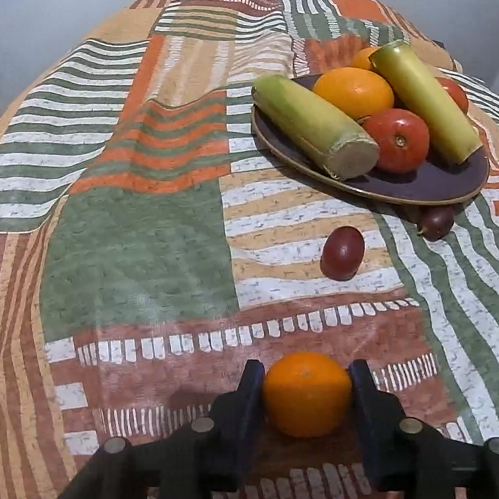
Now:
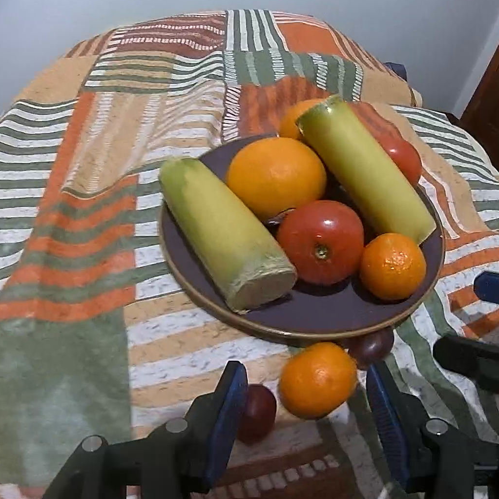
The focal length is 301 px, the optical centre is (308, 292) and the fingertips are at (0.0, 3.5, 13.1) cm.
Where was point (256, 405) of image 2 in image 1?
[347, 244]
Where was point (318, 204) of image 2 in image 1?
[393, 111]
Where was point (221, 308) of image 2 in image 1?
[316, 172]
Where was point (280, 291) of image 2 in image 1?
[363, 168]
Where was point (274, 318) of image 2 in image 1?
[359, 185]
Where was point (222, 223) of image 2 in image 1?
[319, 110]
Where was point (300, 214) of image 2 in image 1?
[378, 116]
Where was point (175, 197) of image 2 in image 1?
[272, 97]
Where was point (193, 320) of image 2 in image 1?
[287, 185]
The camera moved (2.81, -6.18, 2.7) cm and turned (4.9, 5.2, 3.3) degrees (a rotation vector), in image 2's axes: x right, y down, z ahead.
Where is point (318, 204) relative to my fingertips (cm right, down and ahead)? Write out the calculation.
Match in image 1: (393, 111)
Lens distortion: too large to triangulate
Estimated depth ≈ 15.3 cm
Right of the camera = (x - centre x) · depth / focal length = (318 - 308) · 15.3 / 301 = 0.5 cm
Down from the camera = (y - centre y) · depth / focal length = (204 - 292) · 15.3 / 301 = -4.5 cm
Offset = (right, down, depth) - fingertips = (0.5, -4.5, 15.3) - (0.0, 3.5, 13.1) = (0.5, -8.0, 2.2) cm
Between the fingers? no
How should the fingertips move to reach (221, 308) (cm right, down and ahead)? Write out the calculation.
Match in image 1: (316, 172)
Lens distortion: too large to triangulate
Estimated depth ≈ 14.1 cm
Right of the camera = (x - centre x) · depth / focal length = (221 - 308) · 14.1 / 301 = -4.1 cm
Down from the camera = (y - centre y) · depth / focal length = (308 - 292) · 14.1 / 301 = 0.7 cm
Offset = (right, down, depth) - fingertips = (-4.1, 0.7, 14.1) - (0.0, 3.5, 13.1) = (-4.1, -2.8, 1.0) cm
Between the fingers? no
